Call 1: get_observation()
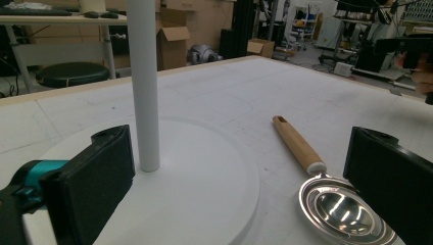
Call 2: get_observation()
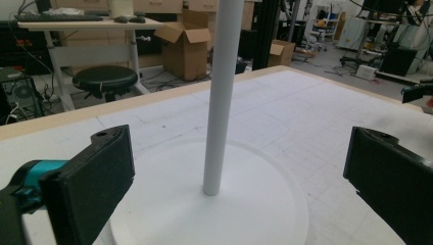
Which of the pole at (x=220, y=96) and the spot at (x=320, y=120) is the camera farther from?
the spot at (x=320, y=120)

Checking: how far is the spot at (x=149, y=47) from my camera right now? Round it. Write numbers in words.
two hundred sixty-one centimetres

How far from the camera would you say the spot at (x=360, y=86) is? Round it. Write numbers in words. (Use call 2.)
two hundred eighty-four centimetres

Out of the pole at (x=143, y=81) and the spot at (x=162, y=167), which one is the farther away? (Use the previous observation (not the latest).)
the spot at (x=162, y=167)

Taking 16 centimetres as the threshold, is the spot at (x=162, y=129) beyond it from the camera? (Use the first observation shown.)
yes

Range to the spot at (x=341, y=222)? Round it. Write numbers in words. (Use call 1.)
seventeen centimetres

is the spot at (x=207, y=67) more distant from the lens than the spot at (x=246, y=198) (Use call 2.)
yes

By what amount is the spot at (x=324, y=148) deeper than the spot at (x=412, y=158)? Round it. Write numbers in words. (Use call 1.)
twenty-two centimetres

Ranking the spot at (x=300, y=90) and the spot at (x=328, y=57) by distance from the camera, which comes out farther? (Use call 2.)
the spot at (x=328, y=57)

